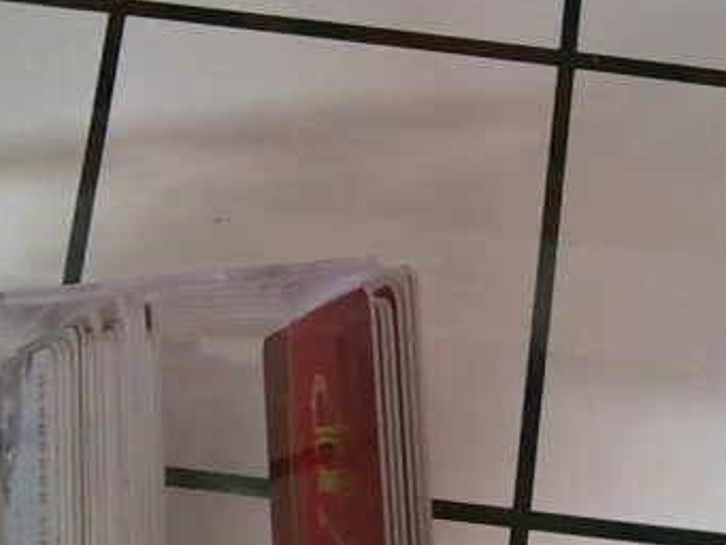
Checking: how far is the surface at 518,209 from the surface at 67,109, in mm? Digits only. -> 100
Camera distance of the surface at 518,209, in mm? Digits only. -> 181
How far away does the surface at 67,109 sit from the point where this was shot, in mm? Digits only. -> 188
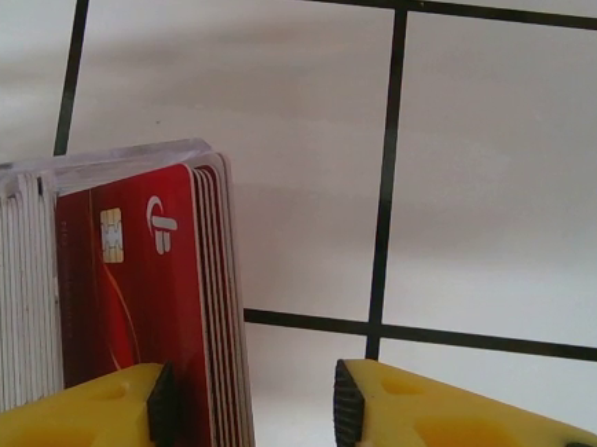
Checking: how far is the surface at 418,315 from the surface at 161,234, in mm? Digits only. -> 99
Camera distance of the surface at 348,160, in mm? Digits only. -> 166
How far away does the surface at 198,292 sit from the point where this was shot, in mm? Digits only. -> 84
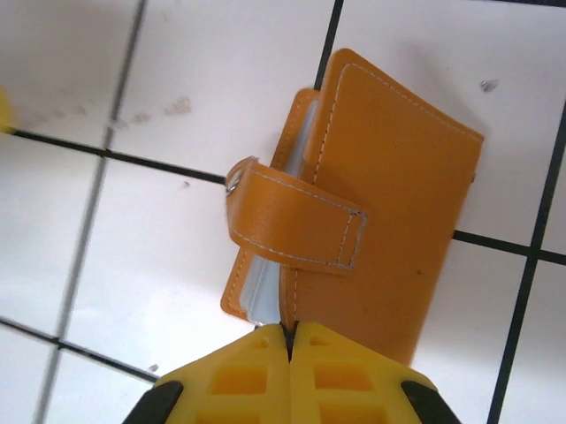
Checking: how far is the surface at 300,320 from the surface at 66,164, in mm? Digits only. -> 156
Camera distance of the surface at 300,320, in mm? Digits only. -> 98
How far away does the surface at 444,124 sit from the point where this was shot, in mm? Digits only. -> 122
